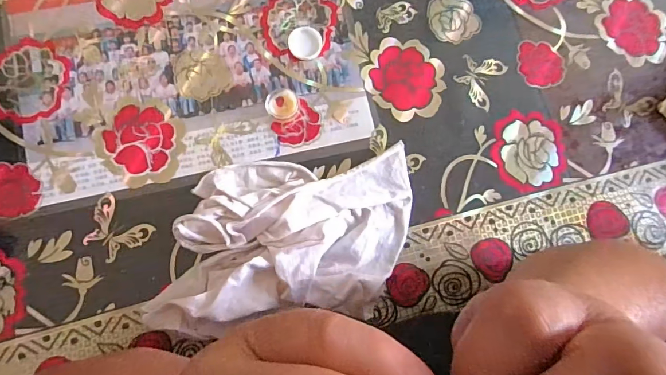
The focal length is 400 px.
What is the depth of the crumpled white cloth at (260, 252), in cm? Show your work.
Opposite edges: (144, 324), (403, 144)
Actual size: about 25.7 cm
Apparent size = sqrt((403 - 144)^2 + (324 - 144)^2) = 315 px
Distance from the camera = focal length * actual size / apparent size = 400 * 25.7 / 315 = 32.6 cm
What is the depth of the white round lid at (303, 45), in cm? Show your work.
Opposite edges: (287, 43), (323, 43)
Actual size: about 3.4 cm
Apparent size = 323 - 287 = 36 px
Distance from the camera = focal length * actual size / apparent size = 400 * 3.4 / 36 = 37.8 cm
